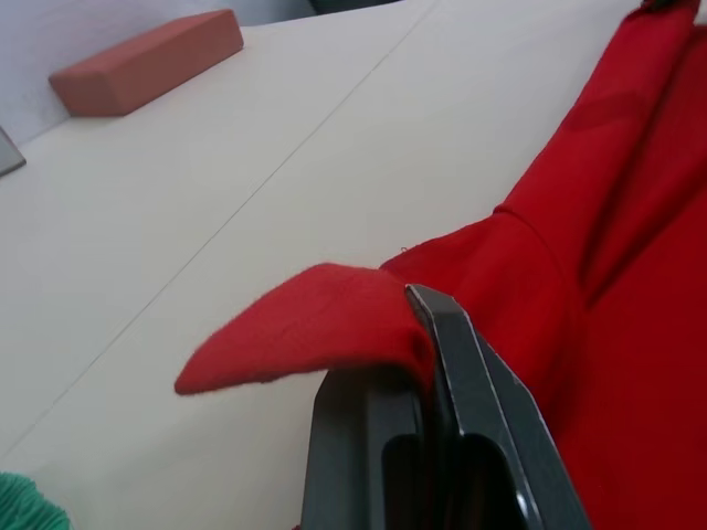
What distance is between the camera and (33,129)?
49.5 centimetres

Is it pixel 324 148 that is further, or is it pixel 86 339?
pixel 324 148

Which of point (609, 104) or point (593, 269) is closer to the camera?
point (593, 269)

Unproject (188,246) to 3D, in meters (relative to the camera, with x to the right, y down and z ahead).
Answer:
(-0.095, -0.010, 0.250)

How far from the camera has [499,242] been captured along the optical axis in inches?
5.10

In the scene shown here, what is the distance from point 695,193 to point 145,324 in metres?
0.238

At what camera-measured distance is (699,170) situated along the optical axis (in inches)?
6.53

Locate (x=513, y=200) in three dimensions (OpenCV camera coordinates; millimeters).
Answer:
(58, -23, 157)

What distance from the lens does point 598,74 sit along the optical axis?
0.805 ft

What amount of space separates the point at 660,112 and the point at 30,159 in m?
0.567

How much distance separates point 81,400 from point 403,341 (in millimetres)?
170

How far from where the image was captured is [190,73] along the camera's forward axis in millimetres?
553

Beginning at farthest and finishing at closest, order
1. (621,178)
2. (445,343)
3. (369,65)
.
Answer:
(369,65)
(621,178)
(445,343)

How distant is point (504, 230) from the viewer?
135 millimetres

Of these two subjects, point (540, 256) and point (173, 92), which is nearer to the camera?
point (540, 256)

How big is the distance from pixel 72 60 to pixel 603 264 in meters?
0.613

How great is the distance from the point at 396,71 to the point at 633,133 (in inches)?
10.03

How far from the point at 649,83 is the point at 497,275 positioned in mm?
184

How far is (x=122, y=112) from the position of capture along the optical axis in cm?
50.5

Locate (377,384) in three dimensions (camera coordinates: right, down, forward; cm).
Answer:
(0.3, 1.7, 6.2)

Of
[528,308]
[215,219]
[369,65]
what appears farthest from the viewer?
[369,65]

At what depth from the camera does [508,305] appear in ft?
0.371

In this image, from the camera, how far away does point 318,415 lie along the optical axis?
6.1cm
